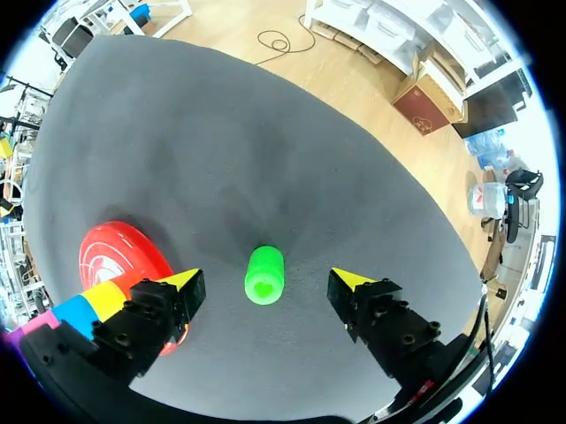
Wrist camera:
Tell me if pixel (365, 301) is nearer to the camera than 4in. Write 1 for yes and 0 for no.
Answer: 1
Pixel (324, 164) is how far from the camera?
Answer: 6.0in.
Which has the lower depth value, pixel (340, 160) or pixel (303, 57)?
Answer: Pixel (340, 160).
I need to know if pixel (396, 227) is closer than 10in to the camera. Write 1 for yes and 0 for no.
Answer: 1
